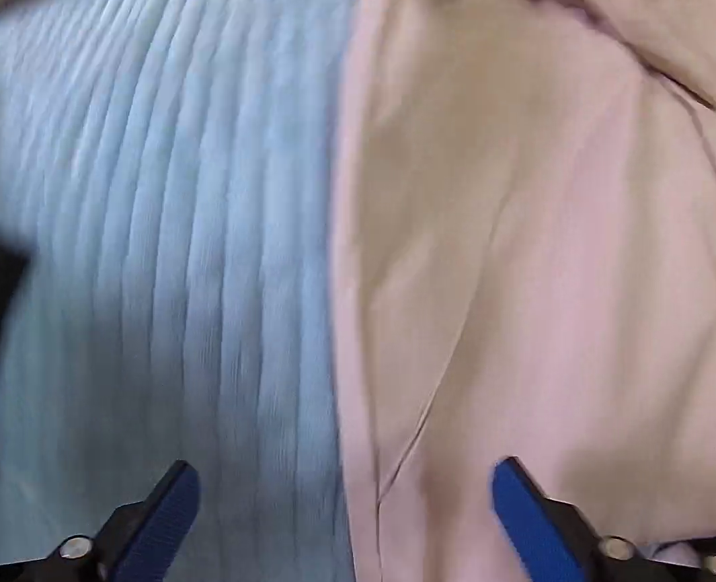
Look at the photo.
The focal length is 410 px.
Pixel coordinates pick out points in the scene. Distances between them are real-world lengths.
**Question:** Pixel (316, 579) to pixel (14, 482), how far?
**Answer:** 170 millimeters

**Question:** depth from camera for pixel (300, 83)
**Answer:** 205 millimeters

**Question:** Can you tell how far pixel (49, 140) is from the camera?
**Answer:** 194 millimeters

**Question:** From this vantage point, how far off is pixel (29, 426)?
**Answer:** 157 millimeters

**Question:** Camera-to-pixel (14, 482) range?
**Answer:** 149 millimeters

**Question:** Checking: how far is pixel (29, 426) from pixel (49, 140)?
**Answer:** 169 millimeters

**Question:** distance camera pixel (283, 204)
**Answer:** 185 millimeters

